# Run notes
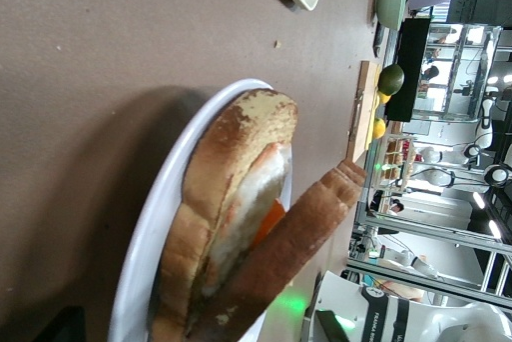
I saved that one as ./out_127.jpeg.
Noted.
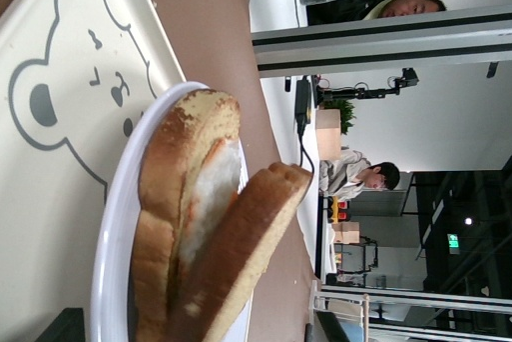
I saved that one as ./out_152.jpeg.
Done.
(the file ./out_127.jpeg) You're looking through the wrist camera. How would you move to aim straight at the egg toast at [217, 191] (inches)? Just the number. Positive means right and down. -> (0.3, -2.4)
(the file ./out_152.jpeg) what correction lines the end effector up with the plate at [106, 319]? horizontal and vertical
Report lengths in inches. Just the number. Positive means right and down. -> (-1.3, -0.6)
